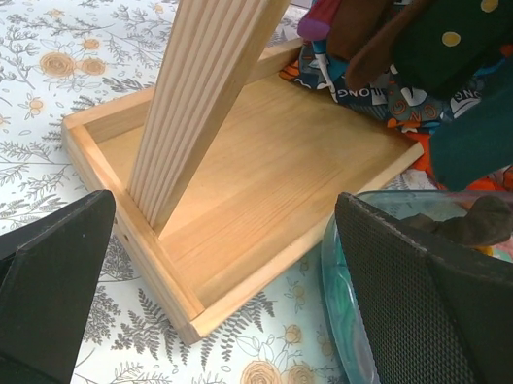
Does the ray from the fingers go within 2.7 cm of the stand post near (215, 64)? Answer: Yes.
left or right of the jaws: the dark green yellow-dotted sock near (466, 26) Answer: right
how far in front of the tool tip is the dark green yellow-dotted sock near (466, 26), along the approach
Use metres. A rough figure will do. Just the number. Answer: 0.28
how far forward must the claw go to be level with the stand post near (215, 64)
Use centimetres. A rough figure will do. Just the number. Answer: 7
